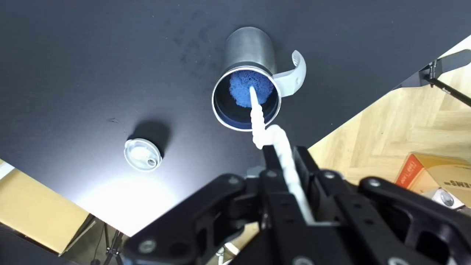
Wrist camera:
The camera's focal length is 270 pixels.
Teleop here, how wide is the pale lid near <141, 156> so I can set the jaws?
(a) 0.205 metres
(b) 0.093 metres
(c) 0.042 metres
b

From this vantage point, how far off is the pale lid near <141, 156>?
(a) 0.647 metres
(b) 0.966 metres
a

